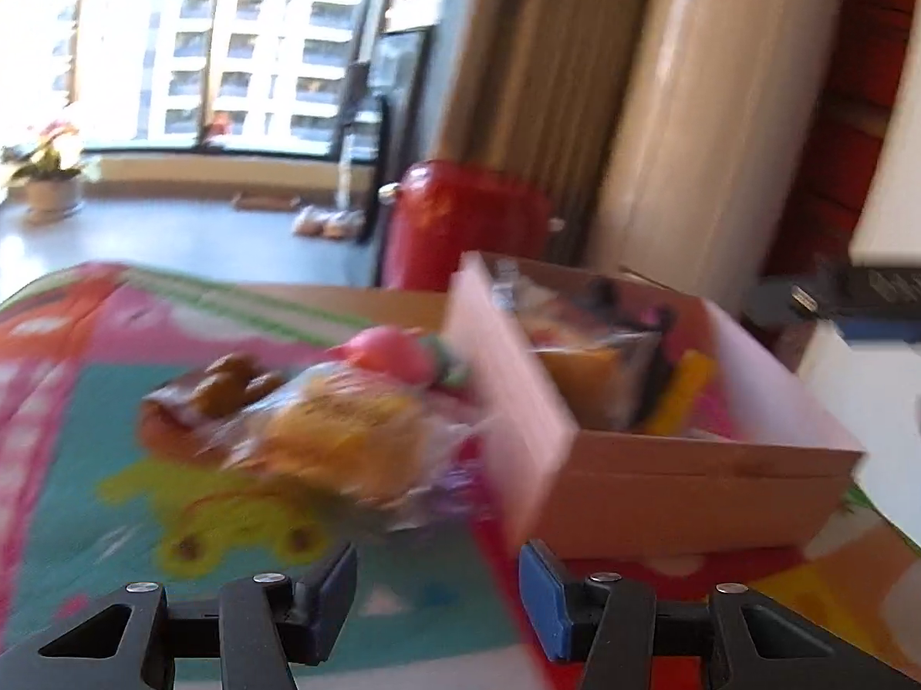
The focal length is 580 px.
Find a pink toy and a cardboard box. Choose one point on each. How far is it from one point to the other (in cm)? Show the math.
Pink toy: at (389, 351), depth ~ 30.8 cm
Cardboard box: at (569, 486), depth ~ 21.8 cm
Offset across the image ~ 9.8 cm
Depth offset = 30.8 - 21.8 = 9.0 cm
Straight-line distance = sqrt(offset across the image**2 + depth offset**2) = sqrt(9.8**2 + 9.0**2) = 13.3 cm
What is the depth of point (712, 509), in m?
0.242
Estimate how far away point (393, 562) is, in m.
0.228
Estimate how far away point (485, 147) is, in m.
1.007
